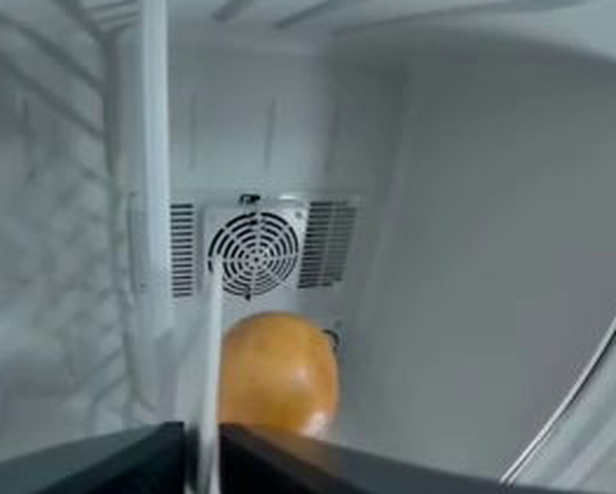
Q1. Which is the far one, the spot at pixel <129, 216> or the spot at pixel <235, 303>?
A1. The spot at pixel <235, 303>.

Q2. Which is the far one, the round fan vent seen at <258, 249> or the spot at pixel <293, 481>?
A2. The round fan vent seen at <258, 249>.

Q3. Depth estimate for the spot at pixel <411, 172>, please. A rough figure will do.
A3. 322 millimetres.

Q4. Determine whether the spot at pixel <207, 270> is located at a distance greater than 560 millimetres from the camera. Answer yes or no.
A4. No.

